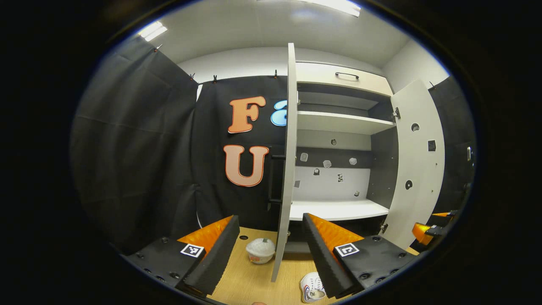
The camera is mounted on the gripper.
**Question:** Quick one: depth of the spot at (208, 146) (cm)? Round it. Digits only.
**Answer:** 95

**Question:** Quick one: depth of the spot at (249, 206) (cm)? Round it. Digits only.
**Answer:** 88

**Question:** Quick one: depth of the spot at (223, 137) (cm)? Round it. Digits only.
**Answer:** 95

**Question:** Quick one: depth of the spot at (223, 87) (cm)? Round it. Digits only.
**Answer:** 101

